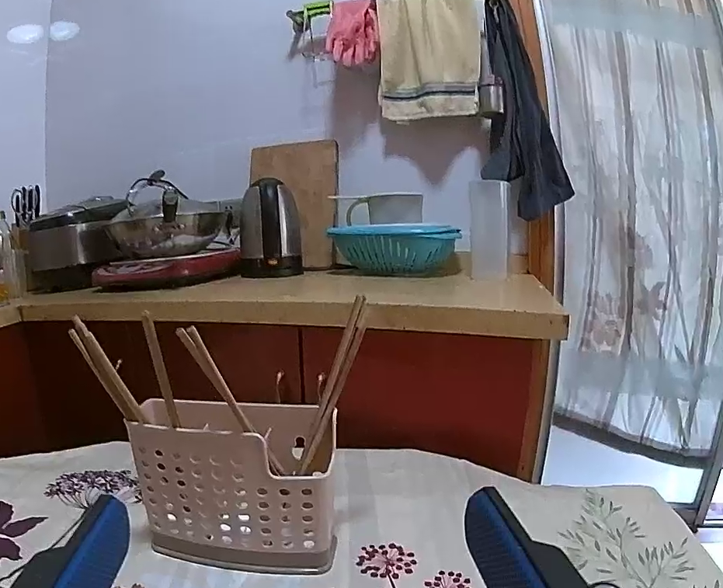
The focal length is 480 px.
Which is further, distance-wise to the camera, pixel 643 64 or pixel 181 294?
pixel 643 64

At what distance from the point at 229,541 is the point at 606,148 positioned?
1.40 meters

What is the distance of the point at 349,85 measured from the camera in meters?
1.22

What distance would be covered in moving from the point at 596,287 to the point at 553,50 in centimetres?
73.3

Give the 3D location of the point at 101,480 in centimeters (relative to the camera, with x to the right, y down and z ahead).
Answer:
(-33.4, 23.4, 51.3)

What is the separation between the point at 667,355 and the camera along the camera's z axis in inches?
49.19

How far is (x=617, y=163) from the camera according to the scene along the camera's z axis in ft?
4.09

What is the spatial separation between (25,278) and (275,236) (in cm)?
71.9

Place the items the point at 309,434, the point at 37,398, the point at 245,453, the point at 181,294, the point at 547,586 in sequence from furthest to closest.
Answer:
the point at 37,398 → the point at 181,294 → the point at 309,434 → the point at 245,453 → the point at 547,586

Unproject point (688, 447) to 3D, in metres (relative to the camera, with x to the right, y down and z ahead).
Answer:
(1.095, 0.435, 1.233)

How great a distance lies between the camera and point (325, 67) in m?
1.23

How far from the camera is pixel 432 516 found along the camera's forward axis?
1.527 feet

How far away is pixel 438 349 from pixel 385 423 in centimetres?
14.8

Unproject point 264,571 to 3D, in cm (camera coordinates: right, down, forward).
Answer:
(-8.3, 24.8, 36.9)

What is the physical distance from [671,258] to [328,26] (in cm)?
115.1

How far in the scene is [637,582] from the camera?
33.2cm

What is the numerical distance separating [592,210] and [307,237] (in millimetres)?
833

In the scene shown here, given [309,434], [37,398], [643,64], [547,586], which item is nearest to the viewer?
[547,586]

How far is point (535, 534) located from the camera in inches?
16.69

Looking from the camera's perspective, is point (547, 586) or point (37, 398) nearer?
point (547, 586)

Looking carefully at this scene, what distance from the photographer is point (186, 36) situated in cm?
132.0

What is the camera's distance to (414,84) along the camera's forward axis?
1105 millimetres

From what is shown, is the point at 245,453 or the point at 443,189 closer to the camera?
the point at 245,453
